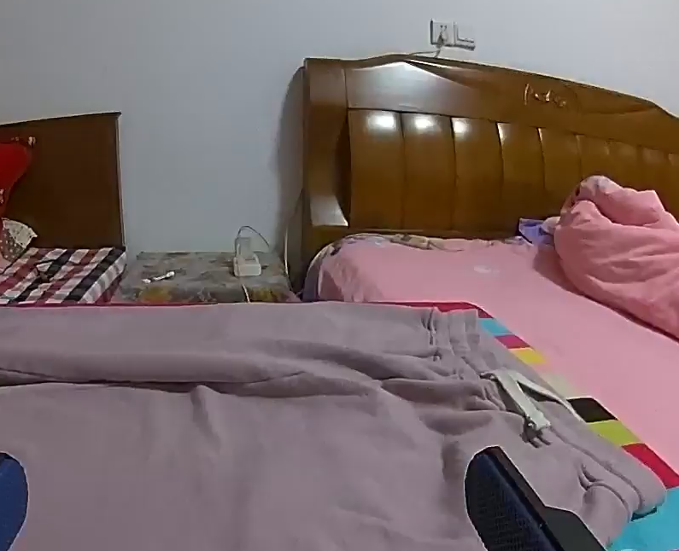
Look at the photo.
**Guess how far the surface at 199,359 is from the lens.**
Close to 0.40 m.

**Guess how far the surface at 271,292 is from the lens.**
Close to 1.33 m.

**Guess how far the surface at 134,215 is from the lens.**
Close to 1.60 m.

